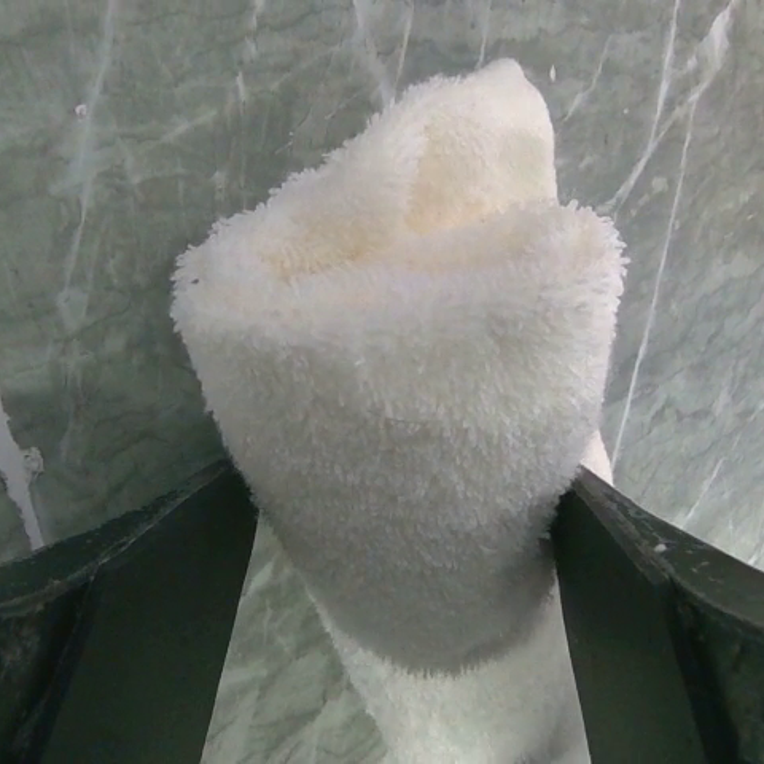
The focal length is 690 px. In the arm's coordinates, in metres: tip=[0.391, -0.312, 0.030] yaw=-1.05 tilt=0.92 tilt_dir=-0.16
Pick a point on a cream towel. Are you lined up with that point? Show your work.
Cream towel: pixel (393, 303)
Where the gripper would land if lowered vertically: (399, 466)
Gap right in the image ≈ -0.020 m
Gap up in the image ≈ 0.038 m
Image right, in the arm's axes = (cos(yaw), sin(yaw)) = (cos(-1.05), sin(-1.05)) = (0.498, -0.867)
Image up, in the arm's axes = (-sin(yaw), cos(yaw)) = (0.867, 0.498)
Move = gap right · image right + gap up · image up = -0.020 · (0.498, -0.867) + 0.038 · (0.867, 0.498) = (0.023, 0.036) m
Goal = tip + move = (0.391, -0.312) + (0.023, 0.036) = (0.414, -0.276) m
Distance to move = √(0.023² + 0.036²) = 0.043 m
Lined up (within 0.02 m)? 0.043 ≥ 0.02, so no
